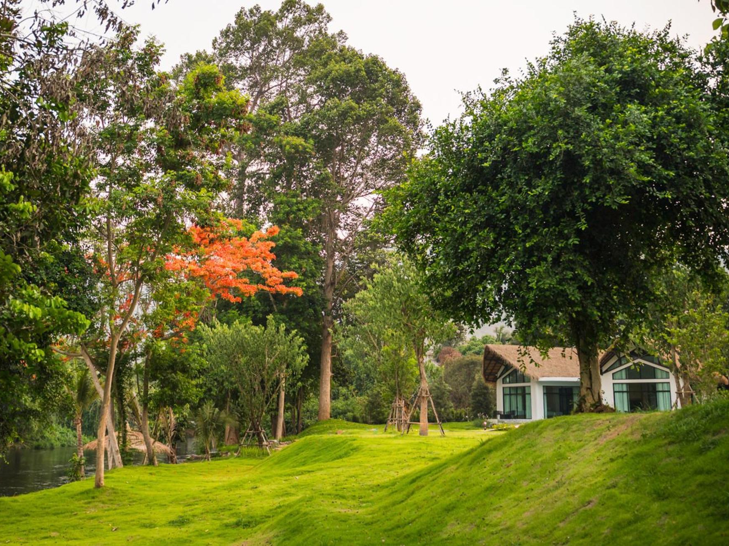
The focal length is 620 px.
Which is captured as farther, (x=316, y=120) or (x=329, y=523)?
(x=316, y=120)

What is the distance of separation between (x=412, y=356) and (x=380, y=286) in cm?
453

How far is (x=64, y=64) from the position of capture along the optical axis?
9526mm

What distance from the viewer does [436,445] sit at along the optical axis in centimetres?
2387

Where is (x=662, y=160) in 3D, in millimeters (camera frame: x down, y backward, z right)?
(-2463, -13512, 6501)

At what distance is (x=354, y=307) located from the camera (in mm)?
36413

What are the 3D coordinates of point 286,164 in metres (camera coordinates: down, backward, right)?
(-7.40, -42.55, -5.30)

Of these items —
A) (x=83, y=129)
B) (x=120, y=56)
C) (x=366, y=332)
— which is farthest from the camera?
(x=366, y=332)

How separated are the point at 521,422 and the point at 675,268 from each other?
23533 millimetres

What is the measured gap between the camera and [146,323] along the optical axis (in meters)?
26.1

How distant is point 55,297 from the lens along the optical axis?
9268 millimetres

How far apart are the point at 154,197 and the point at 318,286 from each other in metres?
23.7

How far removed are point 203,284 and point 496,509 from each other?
2115cm

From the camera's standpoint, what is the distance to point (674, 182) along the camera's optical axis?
13.3 meters

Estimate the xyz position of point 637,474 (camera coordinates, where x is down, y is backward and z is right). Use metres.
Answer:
(3.24, -9.93, 4.38)

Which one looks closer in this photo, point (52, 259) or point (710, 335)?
point (52, 259)

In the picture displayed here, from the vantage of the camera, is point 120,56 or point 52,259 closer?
point 52,259

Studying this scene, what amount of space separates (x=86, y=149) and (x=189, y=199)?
34.1 feet

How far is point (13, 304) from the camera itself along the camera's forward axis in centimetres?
792

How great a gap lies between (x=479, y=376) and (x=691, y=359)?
2956 cm

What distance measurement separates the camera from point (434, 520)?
492 inches

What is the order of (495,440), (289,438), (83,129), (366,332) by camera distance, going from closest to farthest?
(83,129) → (495,440) → (366,332) → (289,438)

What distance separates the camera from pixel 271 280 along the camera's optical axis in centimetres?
3693
